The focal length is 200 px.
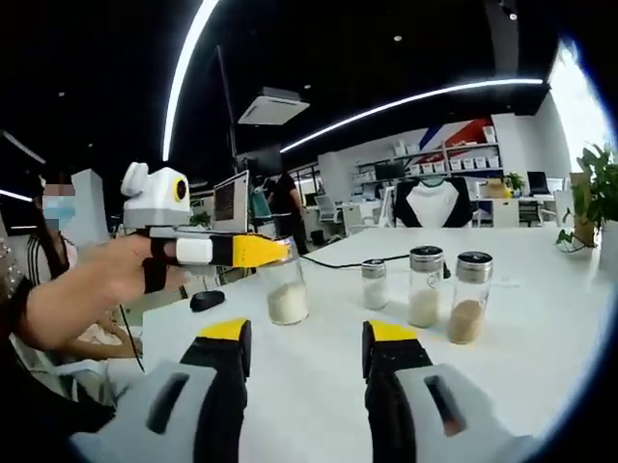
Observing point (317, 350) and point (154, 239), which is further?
point (317, 350)

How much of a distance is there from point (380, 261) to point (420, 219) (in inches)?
33.10

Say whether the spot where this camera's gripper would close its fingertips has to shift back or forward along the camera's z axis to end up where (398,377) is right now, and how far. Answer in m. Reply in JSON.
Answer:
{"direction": "back", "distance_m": 0.078}

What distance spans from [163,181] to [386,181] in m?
3.98

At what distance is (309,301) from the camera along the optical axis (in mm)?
432

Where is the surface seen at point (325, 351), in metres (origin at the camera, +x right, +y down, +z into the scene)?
(0.029, 0.178, 0.261)

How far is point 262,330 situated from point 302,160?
6.37 metres

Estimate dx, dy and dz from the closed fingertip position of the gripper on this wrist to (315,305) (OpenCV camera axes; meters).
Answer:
(0.008, 0.101, 0.280)

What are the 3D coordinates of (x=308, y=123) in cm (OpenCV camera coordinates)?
(5.6, -243.6, 417.4)

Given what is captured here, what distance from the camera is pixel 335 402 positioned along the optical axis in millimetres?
164

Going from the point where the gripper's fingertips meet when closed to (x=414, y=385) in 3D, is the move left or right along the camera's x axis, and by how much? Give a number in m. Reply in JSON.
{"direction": "right", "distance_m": 0.023}

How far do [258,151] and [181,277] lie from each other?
6.587 feet

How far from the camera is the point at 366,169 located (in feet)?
17.90

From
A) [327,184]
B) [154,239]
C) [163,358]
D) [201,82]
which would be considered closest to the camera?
[154,239]

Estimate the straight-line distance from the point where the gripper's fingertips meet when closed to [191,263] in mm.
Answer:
115

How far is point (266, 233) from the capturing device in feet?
6.95

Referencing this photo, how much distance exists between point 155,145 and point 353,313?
4690 millimetres

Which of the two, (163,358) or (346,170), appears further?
(346,170)

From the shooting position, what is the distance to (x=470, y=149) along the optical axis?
3234 millimetres

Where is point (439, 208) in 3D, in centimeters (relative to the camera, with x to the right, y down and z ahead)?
(73.2, -12.2, 93.7)

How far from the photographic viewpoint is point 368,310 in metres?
0.35

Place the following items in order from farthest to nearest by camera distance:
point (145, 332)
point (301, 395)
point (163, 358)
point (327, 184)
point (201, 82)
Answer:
point (327, 184), point (201, 82), point (145, 332), point (163, 358), point (301, 395)

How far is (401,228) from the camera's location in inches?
41.25

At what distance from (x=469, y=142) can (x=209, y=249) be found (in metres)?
5.39

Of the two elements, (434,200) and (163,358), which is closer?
(163,358)

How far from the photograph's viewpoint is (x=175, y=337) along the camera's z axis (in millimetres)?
307

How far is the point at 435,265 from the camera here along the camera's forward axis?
0.24m
